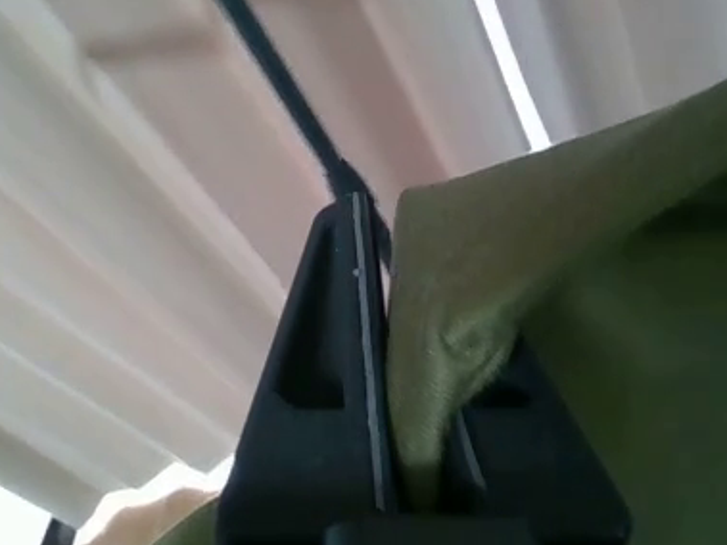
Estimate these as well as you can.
The spot at pixel (697, 58) is how far from the camera?
=> 64.9 centimetres
distance the spot at pixel (697, 58) and the spot at pixel (133, 254)
=> 75.6 centimetres
From where this photo was taken, how far away is the spot at pixel (307, 4)?
=> 61.4 centimetres
distance from camera to the spot at pixel (248, 284)?
=> 98.2 centimetres
In terms of distance from the camera, does the spot at pixel (532, 135) exceed the spot at pixel (83, 240)? Write 1 for yes and 0 for no.
=> 0
Guess how far the spot at pixel (133, 254) is from the lens.
=> 90.3 centimetres
Not the pixel distance, the real one: how far is the spot at pixel (257, 250) from the spot at pixel (248, 284)?
=> 15.4 centimetres
